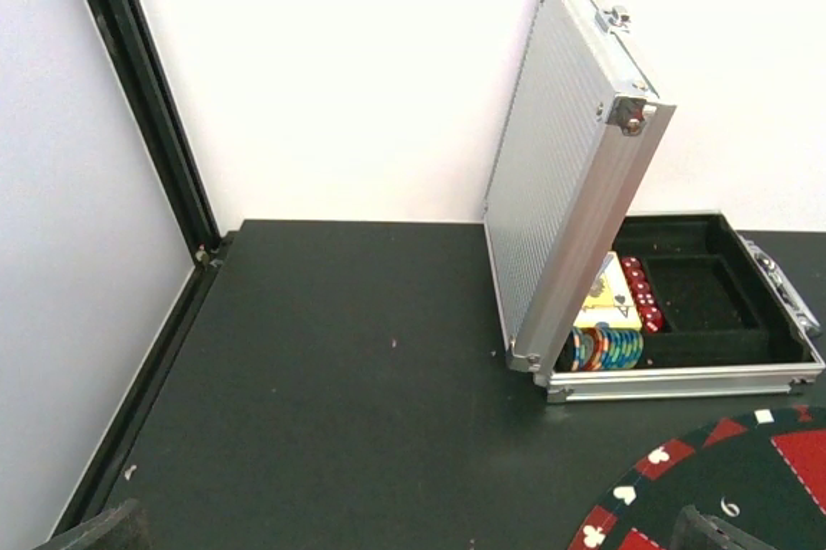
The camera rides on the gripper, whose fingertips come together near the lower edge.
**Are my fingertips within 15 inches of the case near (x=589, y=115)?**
yes

